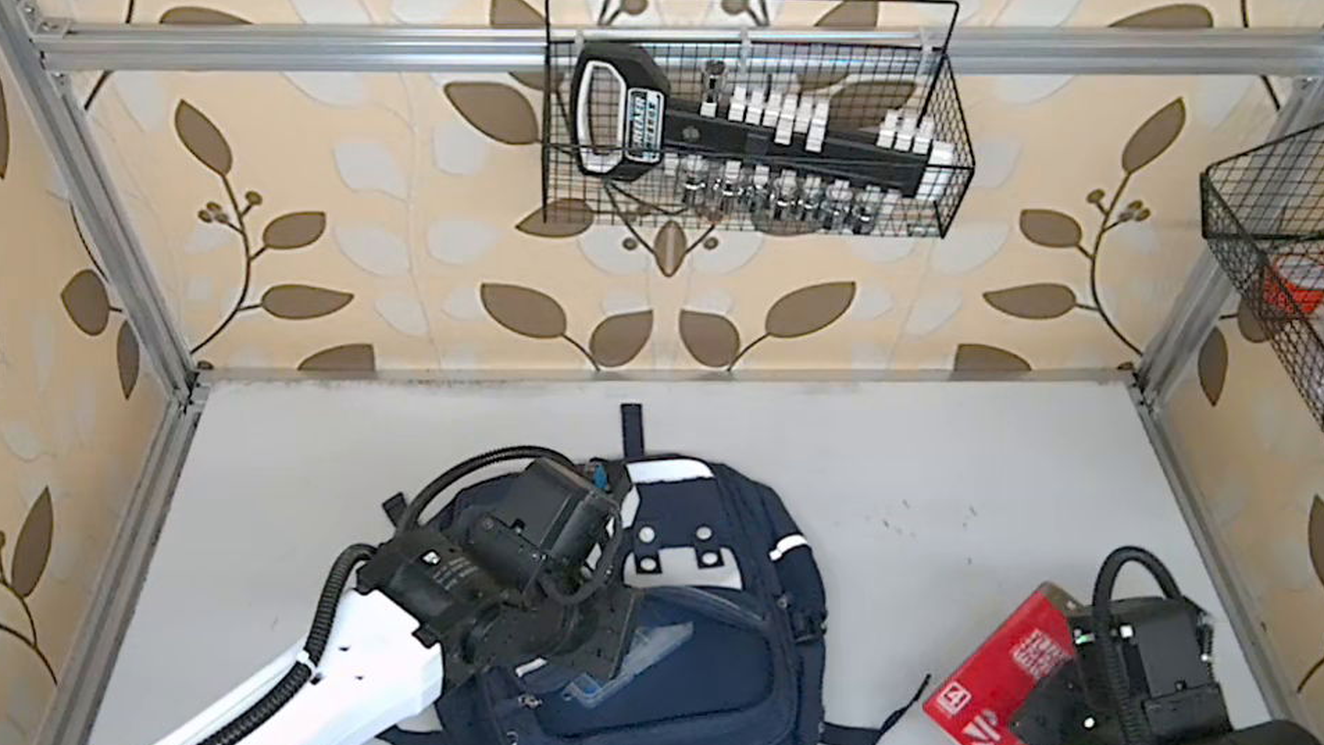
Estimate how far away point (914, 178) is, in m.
0.857
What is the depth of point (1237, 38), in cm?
93.0
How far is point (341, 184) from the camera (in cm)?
106.8
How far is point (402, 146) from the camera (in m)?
1.030
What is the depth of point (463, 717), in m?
0.894
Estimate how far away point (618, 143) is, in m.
0.900
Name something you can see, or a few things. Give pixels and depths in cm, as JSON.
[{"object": "black socket wrench set", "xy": [712, 138], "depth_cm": 86.5}]
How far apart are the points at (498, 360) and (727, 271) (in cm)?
30.0
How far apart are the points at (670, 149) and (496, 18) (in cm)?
21.0
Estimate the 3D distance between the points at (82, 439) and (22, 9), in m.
0.411
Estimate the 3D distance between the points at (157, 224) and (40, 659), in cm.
47.2
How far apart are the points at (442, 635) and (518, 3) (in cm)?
64.3
